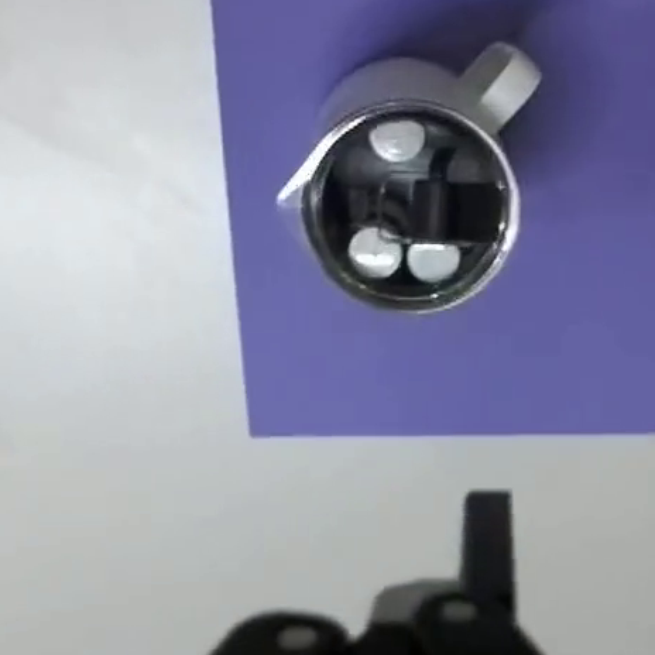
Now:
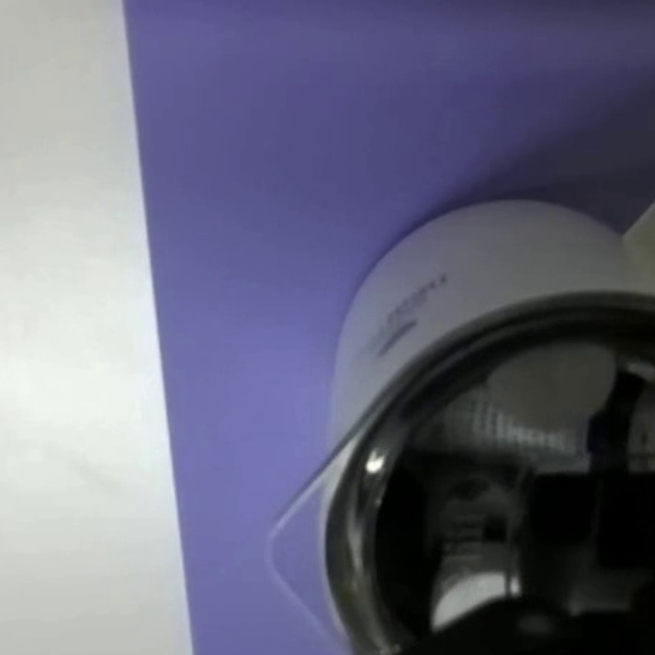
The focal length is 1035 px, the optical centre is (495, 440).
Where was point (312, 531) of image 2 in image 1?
[294, 197]
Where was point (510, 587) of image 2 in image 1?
[380, 232]
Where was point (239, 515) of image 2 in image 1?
[260, 226]
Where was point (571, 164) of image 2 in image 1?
[435, 37]
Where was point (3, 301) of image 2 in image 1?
[140, 102]
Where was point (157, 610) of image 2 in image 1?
[216, 278]
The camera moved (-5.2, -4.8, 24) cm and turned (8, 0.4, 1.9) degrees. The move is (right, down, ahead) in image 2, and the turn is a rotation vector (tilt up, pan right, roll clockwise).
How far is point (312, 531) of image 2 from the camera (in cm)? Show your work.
Same point in image 1: (294, 197)
Lens distortion: small
Corrected for the turn = (294, 197) rotated by (-8, -0.4, -1.9) degrees = (286, 352)
Disparity in y = 352 - 531 = -179 px
Pixels from centre = 352 - 440 = -88 px
Depth = (focal length * move down - pixels from centre * move ahead) / disparity = (1035 * (-4.8) - (-88) * 24) / (-179) = (-4968 - (-2112)) / (-179) = -2856 / (-179) = 16.0 cm
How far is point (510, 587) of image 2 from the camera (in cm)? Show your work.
Same point in image 1: (380, 232)
Lens distortion: small
Corrected for the turn = (380, 232) rotated by (-8, -0.4, -1.9) degrees = (370, 383)
Disparity in y = 383 - 587 = -204 px
Pixels from centre = 383 - 440 = -57 px
Depth = (focal length * move down - pixels from centre * move ahead) / disparity = (1035 * (-4.8) - (-57) * 24) / (-204) = (-4968 - (-1368)) / (-204) = -3600 / (-204) = 17.6 cm
